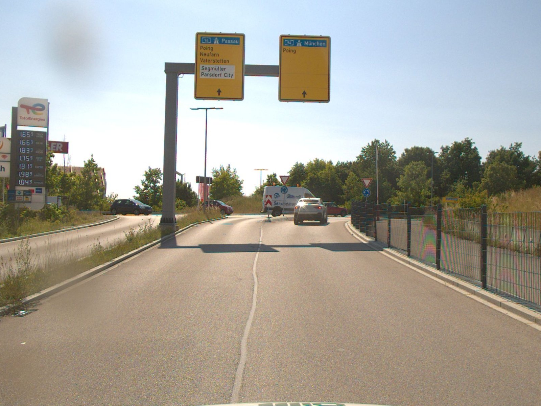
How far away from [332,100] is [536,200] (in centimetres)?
1274

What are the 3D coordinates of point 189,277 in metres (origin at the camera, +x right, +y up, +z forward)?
(-1.64, -1.44, 11.13)

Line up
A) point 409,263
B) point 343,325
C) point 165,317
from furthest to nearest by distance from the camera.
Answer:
point 409,263
point 165,317
point 343,325

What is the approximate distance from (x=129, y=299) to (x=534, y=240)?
1378 cm

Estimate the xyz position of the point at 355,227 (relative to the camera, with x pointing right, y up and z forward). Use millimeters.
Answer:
(4248, -1148, 27160)

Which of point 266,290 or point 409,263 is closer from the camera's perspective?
point 266,290

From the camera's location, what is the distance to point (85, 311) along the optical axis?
26.1 ft

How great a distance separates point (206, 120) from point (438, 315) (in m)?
36.1

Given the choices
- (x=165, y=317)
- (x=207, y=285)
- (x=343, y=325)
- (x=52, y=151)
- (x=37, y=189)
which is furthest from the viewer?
(x=52, y=151)

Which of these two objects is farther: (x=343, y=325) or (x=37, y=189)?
(x=37, y=189)

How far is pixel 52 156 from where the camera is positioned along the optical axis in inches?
1320

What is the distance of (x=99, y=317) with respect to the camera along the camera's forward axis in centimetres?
737

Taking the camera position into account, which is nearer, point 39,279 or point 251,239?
point 39,279

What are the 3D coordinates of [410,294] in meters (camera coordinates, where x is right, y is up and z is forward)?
(2.28, -1.43, 8.89)

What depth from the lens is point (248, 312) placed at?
7603mm

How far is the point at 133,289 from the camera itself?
9729mm

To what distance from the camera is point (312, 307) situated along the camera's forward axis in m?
7.92

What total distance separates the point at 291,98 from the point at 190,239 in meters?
8.37

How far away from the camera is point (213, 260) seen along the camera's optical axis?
1413 centimetres

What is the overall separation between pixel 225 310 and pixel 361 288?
3021mm

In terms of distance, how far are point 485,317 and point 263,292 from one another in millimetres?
3592

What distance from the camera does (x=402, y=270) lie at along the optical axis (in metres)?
12.0

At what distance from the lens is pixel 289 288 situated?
9669mm
